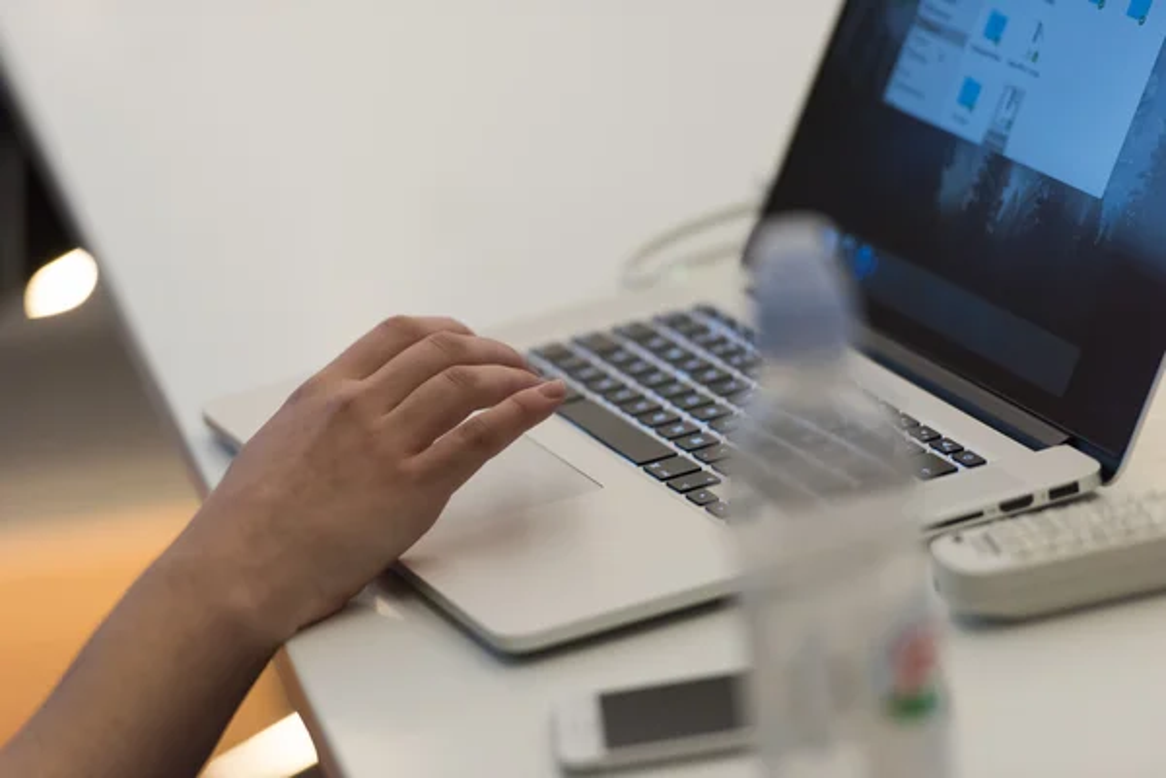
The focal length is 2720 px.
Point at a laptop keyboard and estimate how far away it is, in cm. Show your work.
Position in the image: (698, 403)
Edges: (531, 360), (986, 461)
Size in pixels = sqrt((986 - 531)^2 + (461 - 360)^2) = 466 px
Physical size ≈ 22.2 cm
Distance from the camera = focal length * physical size / size in pixels = 2720 * 22.2 / 466 = 129.6 cm
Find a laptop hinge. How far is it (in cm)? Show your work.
Position in the image: (962, 393)
Edges: (861, 339), (1063, 444)
Size in pixels = sqrt((1063 - 861)^2 + (444 - 339)^2) = 228 px
Physical size ≈ 10.4 cm
Distance from the camera = focal length * physical size / size in pixels = 2720 * 10.4 / 228 = 124.1 cm
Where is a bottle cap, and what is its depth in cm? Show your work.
Position in the image: (799, 290)
Edges: (789, 216), (811, 358)
Size in pixels = sqrt((811 - 789)^2 + (358 - 216)^2) = 144 px
Physical size ≈ 4.7 cm
Distance from the camera = focal length * physical size / size in pixels = 2720 * 4.7 / 144 = 88.8 cm
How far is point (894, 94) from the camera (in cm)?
135.2
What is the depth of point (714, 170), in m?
1.622
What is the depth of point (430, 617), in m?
1.142
